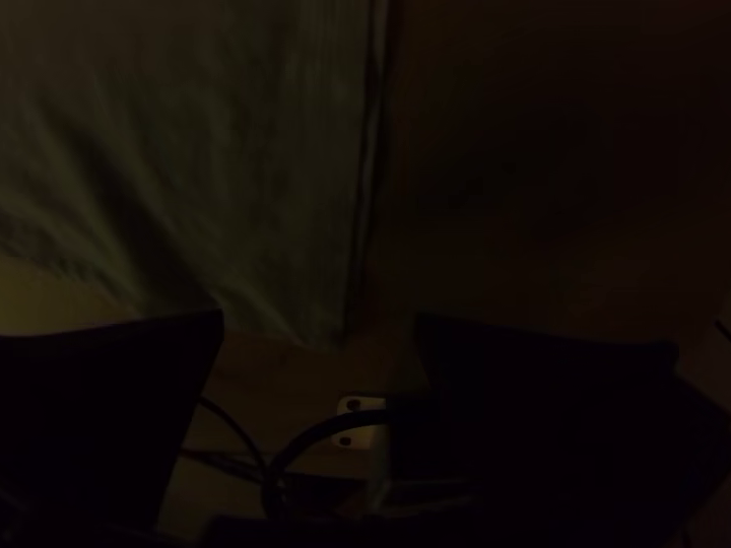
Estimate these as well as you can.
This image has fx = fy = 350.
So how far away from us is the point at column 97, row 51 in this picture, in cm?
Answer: The point at column 97, row 51 sits about 9.5 cm away.
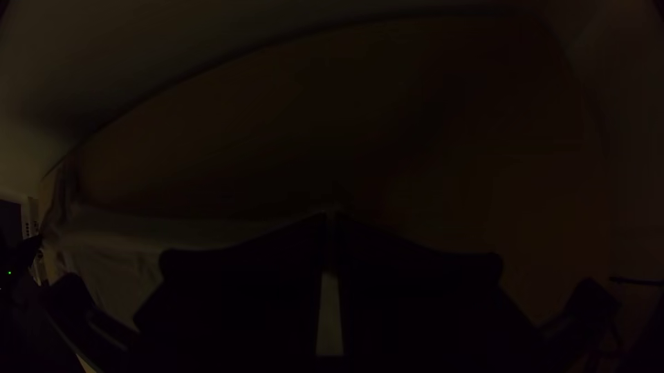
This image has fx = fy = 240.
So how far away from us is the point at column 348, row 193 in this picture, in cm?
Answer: The point at column 348, row 193 sits about 16.2 cm away.
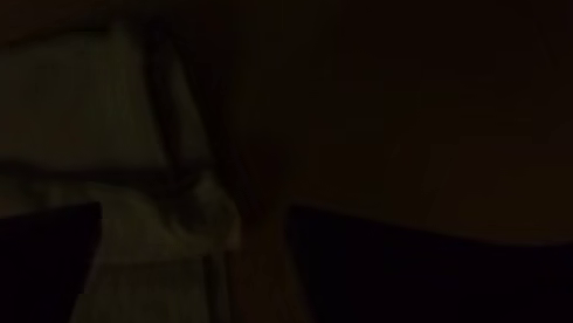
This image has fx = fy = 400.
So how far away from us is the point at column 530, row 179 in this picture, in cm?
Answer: The point at column 530, row 179 sits about 21.1 cm away.
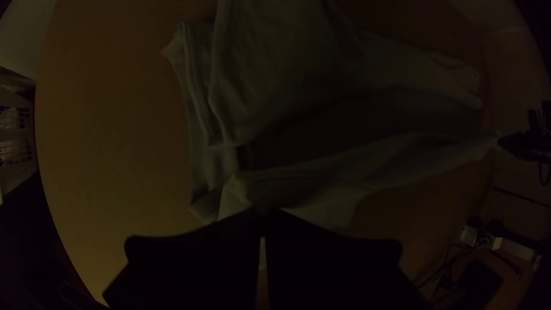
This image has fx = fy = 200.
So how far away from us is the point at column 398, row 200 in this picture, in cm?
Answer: The point at column 398, row 200 sits about 24.5 cm away.
